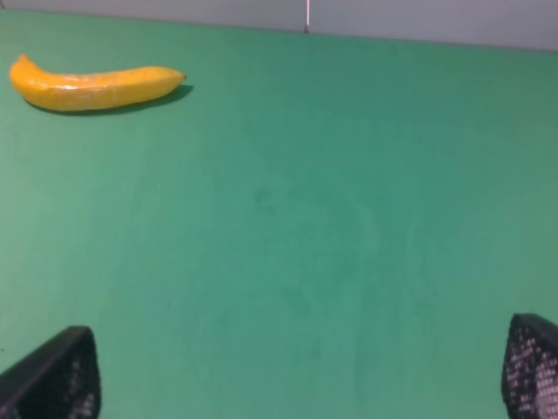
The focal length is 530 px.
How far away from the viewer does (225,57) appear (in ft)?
2.091

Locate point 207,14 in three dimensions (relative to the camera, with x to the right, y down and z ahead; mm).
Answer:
(-93, -246, 673)

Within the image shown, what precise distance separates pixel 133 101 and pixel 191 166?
109 mm

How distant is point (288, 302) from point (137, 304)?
0.384 ft

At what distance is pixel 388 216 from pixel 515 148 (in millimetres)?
167

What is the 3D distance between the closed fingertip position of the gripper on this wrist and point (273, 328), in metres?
0.287

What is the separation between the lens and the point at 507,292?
1.395ft

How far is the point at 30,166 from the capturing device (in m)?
0.513

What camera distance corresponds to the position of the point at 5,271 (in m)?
0.435

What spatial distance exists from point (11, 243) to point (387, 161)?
34.9 cm

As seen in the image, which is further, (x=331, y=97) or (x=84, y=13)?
(x=84, y=13)

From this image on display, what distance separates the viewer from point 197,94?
0.589m

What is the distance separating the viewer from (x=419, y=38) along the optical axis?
0.662 m

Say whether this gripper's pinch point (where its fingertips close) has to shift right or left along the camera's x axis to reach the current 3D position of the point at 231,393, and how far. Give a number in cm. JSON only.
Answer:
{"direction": "left", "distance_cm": 3.7}

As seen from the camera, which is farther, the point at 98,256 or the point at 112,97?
the point at 112,97

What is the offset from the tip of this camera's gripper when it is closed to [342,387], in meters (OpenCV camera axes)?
(0.040, 0.093, 0.252)

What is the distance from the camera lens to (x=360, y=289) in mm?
424

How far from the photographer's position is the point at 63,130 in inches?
21.54

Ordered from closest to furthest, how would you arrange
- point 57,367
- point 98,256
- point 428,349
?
1. point 57,367
2. point 428,349
3. point 98,256

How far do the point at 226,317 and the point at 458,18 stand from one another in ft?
1.514

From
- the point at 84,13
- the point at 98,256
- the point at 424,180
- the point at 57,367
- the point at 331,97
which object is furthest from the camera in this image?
the point at 84,13

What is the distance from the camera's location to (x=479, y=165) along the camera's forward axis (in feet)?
1.711

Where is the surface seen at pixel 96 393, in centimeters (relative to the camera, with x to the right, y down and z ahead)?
(-4.0, 4.0, 11.7)

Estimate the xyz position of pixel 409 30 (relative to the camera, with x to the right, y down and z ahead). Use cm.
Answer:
(15.7, -22.0, 65.5)

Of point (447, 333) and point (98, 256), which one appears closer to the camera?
point (447, 333)

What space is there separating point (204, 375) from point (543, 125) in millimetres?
430

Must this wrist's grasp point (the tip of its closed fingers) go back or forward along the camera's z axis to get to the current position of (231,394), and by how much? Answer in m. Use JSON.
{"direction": "forward", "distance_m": 0.248}
